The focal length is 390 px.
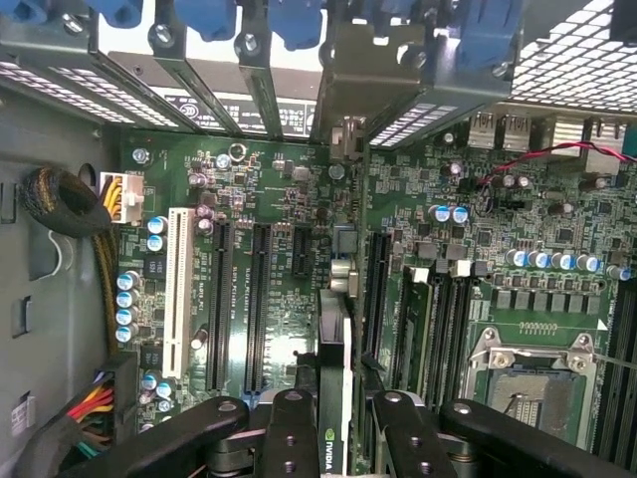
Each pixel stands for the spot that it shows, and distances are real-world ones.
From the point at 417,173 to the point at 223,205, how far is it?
103 mm

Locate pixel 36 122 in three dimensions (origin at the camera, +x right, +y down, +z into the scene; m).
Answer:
(-0.104, -0.045, 0.144)

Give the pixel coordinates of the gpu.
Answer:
(330, 344)

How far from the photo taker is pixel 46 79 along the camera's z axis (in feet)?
0.377

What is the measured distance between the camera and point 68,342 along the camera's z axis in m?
0.176

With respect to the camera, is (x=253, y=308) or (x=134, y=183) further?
(x=253, y=308)

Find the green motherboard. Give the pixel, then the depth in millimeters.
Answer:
[300, 190], 205 millimeters

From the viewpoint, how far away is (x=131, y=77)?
0.113m

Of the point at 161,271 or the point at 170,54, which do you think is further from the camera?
the point at 161,271

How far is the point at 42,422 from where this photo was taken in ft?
0.530

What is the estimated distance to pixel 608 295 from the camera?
219 mm

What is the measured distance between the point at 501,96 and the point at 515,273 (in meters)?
0.143

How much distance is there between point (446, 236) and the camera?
0.692 ft

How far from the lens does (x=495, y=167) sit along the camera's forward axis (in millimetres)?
207

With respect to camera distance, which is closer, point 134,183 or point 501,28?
point 501,28

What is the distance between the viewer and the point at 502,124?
0.191 meters

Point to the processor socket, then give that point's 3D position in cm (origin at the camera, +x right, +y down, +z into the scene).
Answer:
(537, 382), at (12.5, 7.9, 22.0)

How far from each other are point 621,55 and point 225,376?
0.693 feet

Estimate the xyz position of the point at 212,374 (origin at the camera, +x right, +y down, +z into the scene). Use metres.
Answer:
(-0.056, 0.070, 0.208)

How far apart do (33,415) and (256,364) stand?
0.098m
